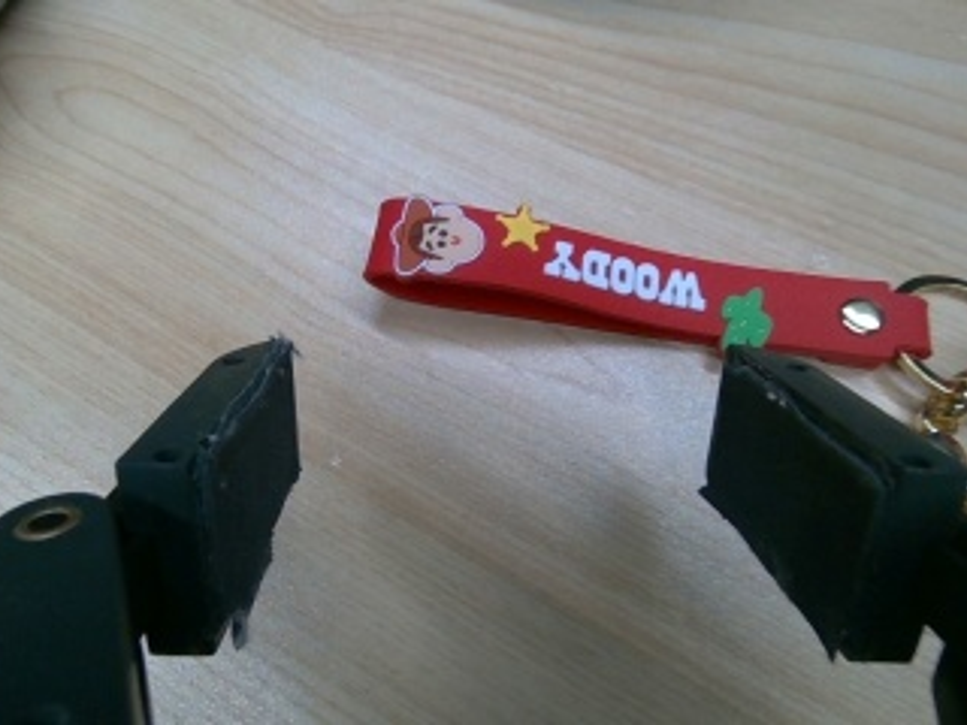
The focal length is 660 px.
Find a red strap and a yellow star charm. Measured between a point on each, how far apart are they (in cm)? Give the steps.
Red strap: at (460, 258), depth: about 12.4 cm
Yellow star charm: at (524, 228), depth: about 12.7 cm
Gap across the image: about 1.4 cm
Depth gap = 12.7 - 12.4 = 0.3 cm
Total distance = sqrt(gap across the image^2 + depth gap^2) = sqrt(1.4^2 + 0.3^2) = 1.4 cm
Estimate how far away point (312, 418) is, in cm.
12.9
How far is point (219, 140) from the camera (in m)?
0.15
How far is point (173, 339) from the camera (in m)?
0.14
